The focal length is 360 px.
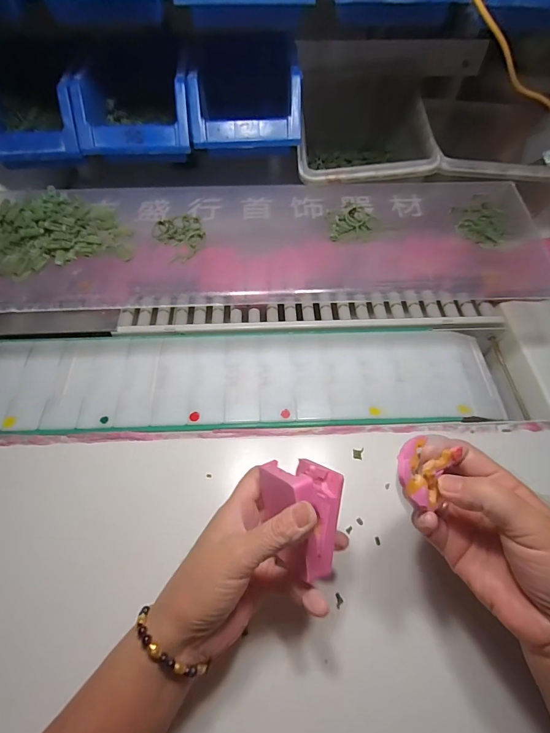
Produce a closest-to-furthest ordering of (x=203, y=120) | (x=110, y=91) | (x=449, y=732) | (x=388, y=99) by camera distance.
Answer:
(x=449, y=732), (x=203, y=120), (x=110, y=91), (x=388, y=99)

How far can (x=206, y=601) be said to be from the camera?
220mm

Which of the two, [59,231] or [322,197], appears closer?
[59,231]

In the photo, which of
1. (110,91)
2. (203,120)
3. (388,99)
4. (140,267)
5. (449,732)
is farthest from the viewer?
(388,99)

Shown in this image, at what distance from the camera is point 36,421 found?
1.262 ft

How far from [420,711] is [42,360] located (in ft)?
1.60

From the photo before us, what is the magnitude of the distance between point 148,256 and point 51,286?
98 millimetres

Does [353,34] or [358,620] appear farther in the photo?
[353,34]

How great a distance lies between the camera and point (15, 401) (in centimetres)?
39.6

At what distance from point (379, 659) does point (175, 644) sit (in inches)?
6.73

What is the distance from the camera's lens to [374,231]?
0.39 meters

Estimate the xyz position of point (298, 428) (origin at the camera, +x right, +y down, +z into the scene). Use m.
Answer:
(0.025, 0.066, 0.385)

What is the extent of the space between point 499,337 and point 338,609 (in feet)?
1.25

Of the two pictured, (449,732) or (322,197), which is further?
(322,197)

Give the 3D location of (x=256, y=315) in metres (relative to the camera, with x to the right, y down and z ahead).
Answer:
(-0.023, -0.065, 0.468)

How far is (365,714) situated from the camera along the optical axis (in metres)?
0.27

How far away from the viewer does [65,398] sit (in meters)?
0.40

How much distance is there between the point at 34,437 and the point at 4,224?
8.71 inches

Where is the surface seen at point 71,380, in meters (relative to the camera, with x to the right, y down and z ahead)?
(-0.228, 0.016, 0.407)

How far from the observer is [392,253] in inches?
19.41

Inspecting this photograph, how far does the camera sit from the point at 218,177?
0.65 metres

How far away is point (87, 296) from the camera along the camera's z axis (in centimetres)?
35.4

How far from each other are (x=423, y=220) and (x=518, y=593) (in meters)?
0.42
